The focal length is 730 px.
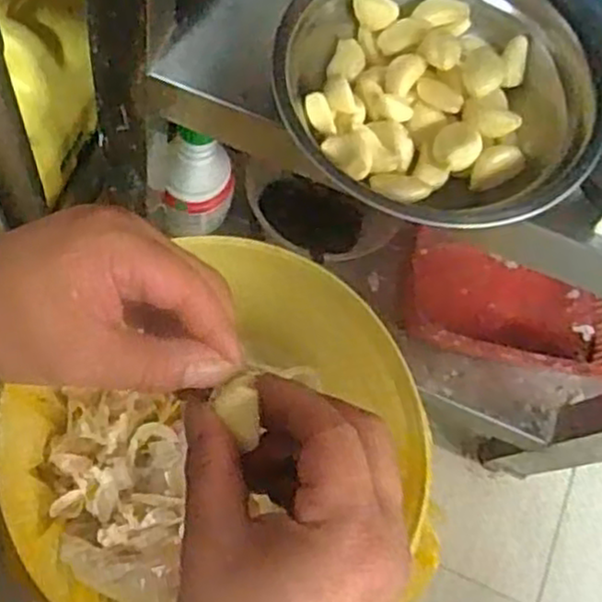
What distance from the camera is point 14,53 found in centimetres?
54.1

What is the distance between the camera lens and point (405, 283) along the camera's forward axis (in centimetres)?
72.9

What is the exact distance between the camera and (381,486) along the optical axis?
285 mm

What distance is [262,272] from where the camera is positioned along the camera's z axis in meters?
0.550

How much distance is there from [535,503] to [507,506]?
2.8 cm

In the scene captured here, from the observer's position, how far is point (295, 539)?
25.3 cm

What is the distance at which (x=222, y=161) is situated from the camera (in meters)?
0.602

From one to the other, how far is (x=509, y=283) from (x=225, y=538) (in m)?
0.543

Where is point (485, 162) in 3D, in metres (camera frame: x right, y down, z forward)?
(0.089, -0.071, 0.395)

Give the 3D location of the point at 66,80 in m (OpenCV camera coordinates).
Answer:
(-0.200, -0.188, 0.594)

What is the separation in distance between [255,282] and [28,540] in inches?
9.50

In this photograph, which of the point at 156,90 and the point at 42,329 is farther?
the point at 156,90

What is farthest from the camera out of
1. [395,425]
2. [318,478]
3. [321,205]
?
[321,205]

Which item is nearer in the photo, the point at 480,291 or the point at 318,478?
the point at 318,478

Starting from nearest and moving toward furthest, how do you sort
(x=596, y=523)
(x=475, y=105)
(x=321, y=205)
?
(x=475, y=105)
(x=321, y=205)
(x=596, y=523)

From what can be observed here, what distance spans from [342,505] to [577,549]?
2.280 ft

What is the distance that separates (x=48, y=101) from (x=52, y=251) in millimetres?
356

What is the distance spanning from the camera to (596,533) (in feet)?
2.883

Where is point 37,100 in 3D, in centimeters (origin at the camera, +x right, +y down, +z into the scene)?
(-21.5, -16.4, 56.4)

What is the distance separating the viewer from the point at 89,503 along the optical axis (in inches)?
21.53

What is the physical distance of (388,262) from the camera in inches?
28.92

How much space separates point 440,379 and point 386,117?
362 mm

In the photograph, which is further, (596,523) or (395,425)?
(596,523)
